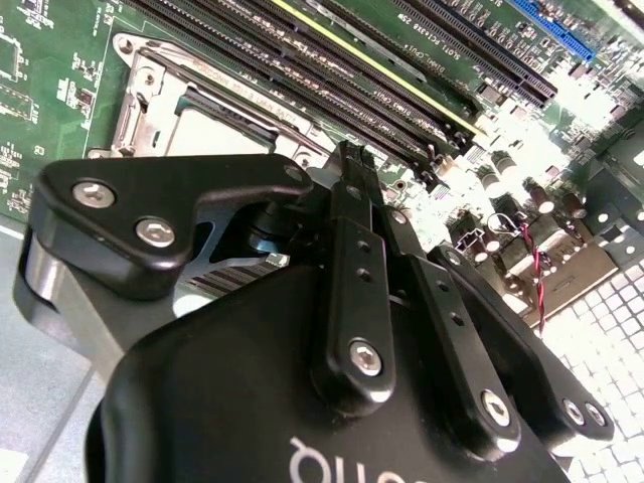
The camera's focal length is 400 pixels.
**Question:** Camera distance of point (285, 200)?
**Answer:** Somewhere near 113 mm.

**Question:** Checking: how far is point (201, 256) from my camera right now?
**Answer:** Depth: 101 mm.

**Question:** Could you work out the distance between point (119, 170) and the cpu at (216, 126)?
**Answer:** Estimated: 87 mm.

**Question:** What distance is there between point (349, 428) and point (285, 200)?
**Answer:** 65 mm or so.

